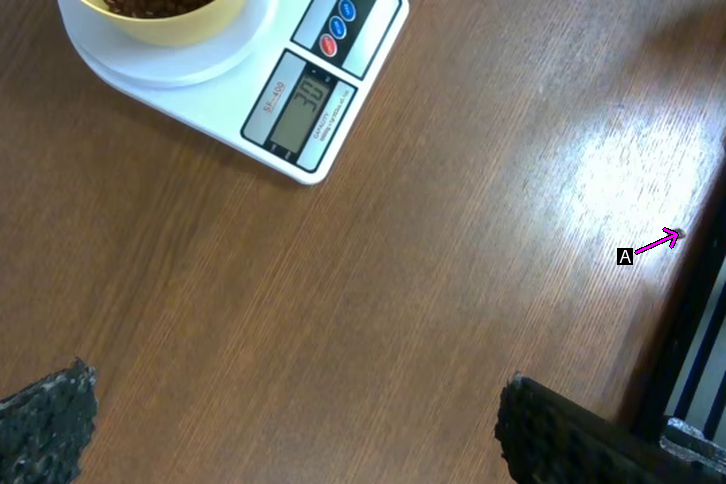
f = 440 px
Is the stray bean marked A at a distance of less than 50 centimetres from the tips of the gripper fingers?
Yes
